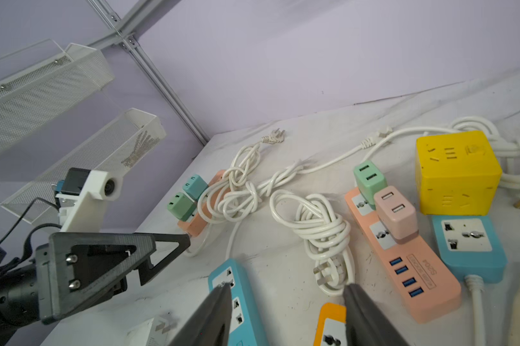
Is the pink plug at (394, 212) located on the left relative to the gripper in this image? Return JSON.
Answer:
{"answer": false}
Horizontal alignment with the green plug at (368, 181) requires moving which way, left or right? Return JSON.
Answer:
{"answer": "right"}
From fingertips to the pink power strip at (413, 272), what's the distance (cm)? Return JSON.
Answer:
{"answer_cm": 17.9}
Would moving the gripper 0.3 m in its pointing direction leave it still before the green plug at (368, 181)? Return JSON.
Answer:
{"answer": false}
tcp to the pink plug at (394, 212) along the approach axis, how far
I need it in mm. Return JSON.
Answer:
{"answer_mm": 114}
